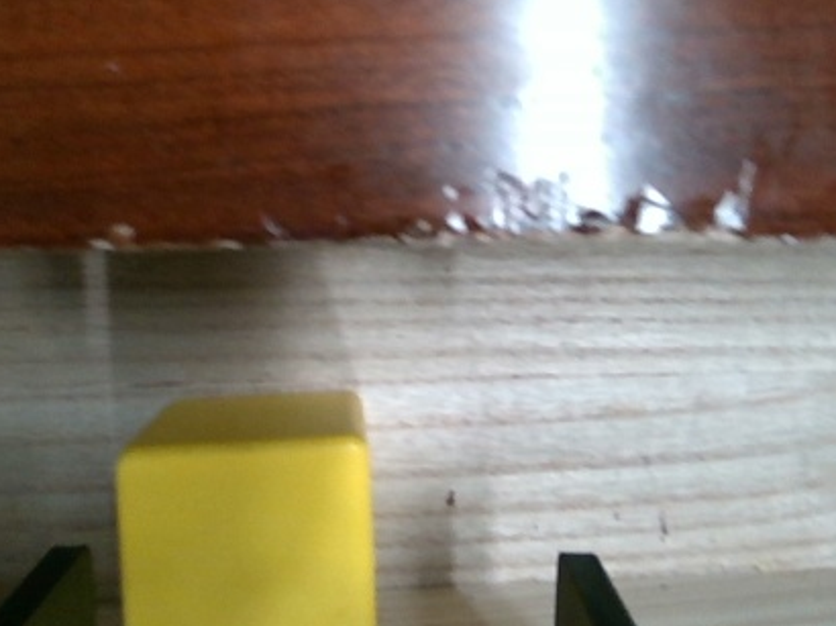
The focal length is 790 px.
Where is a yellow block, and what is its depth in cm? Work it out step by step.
Location: (251, 537)
Edge pixels: (120, 547), (374, 532)
Size in pixels = √((374 - 120)² + (547 - 532)²) = 254 px
Actual size ≈ 4.9 cm
Depth = focal length · actual size / size in pixels = 790 · 4.9 / 254 = 15.2 cm
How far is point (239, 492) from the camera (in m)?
0.150
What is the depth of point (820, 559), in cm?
21.1
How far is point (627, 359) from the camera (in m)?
0.204
